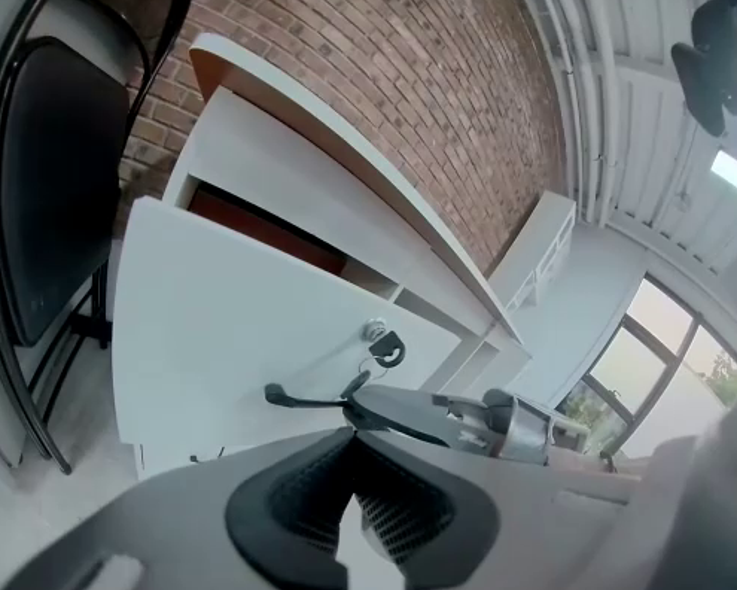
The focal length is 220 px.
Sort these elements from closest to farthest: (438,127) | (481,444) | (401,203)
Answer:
(481,444) → (401,203) → (438,127)

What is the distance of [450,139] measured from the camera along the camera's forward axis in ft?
3.003

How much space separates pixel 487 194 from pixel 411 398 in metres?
1.465

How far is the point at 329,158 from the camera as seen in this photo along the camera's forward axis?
0.209 meters

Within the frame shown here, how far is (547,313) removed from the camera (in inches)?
88.74

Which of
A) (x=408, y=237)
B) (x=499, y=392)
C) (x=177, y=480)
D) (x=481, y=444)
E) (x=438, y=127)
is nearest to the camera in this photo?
(x=177, y=480)

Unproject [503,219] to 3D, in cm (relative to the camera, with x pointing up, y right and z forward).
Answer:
(55.8, 97.6, 149.3)

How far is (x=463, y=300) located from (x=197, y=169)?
0.534 m

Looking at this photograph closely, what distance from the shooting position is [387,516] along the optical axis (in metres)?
0.068

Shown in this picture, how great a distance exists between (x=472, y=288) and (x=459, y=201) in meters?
0.899

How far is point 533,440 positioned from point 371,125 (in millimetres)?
927

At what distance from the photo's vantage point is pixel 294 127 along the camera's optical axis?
174mm

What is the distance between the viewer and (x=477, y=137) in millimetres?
987

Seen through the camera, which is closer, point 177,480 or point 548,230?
point 177,480

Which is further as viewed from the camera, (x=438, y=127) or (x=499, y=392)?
(x=438, y=127)

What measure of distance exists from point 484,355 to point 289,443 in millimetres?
984

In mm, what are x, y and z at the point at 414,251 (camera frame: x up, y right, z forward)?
(67, 69, 337)

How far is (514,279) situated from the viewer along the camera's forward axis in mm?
1528

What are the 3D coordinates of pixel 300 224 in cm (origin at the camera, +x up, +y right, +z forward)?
(7.5, -7.1, 22.7)

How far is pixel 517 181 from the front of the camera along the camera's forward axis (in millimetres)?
1350

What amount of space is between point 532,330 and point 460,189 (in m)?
2.075

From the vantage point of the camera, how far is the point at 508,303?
1.513m

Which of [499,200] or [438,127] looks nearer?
[438,127]
